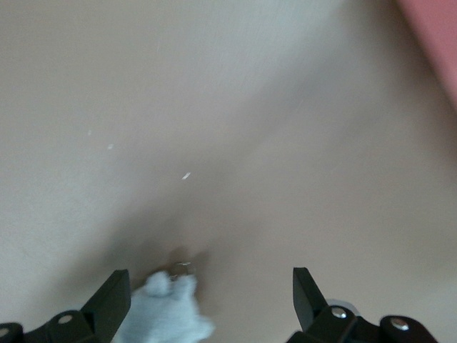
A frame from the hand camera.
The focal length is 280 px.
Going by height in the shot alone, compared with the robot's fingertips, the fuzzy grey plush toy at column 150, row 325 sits lower.
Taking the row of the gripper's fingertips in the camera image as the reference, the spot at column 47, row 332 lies below it.
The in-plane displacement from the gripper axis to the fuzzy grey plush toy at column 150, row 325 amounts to 7.0 cm left and 11.0 cm down.
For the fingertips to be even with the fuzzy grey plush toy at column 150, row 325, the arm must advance 10.6 cm.
